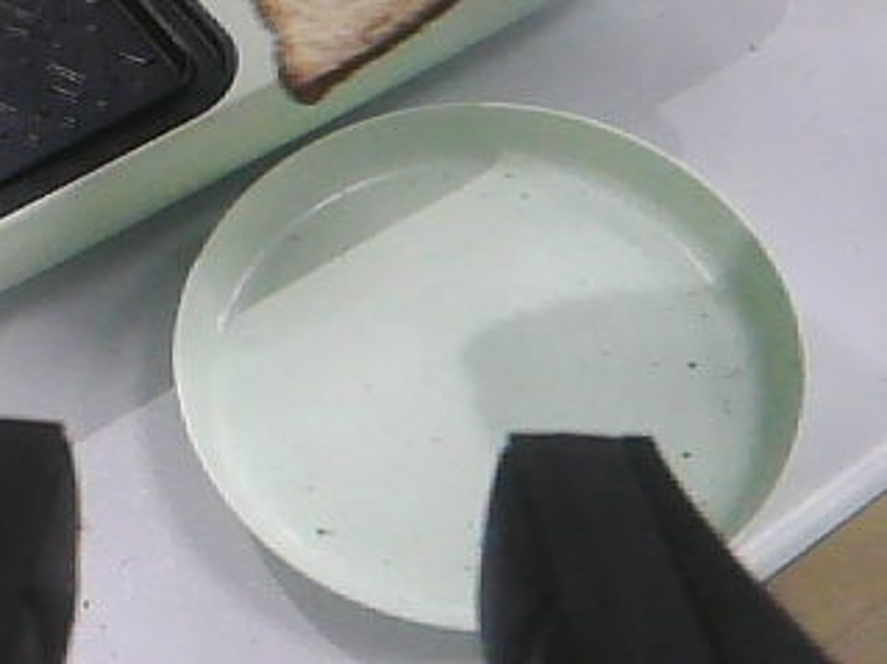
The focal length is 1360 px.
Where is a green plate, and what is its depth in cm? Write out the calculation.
Position in the image: (457, 279)
Edges: (200, 454), (762, 251)
Size in the image = √((762 − 200)² + (454 − 251)²) = 598 px
True size ≈ 18.3 cm
Distance = focal length × true size / size in the image = 1360 × 18.3 / 598 = 41.6 cm
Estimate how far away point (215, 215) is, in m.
0.47
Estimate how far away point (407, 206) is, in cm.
46.0
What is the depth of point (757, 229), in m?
0.45
